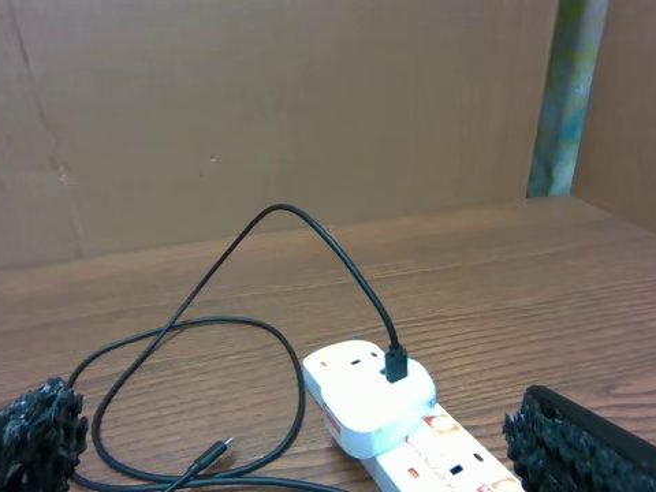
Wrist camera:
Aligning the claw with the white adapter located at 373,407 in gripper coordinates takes 0.040 m right and 0.127 m down.
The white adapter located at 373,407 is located 0.185 m from the end effector's fingertips.
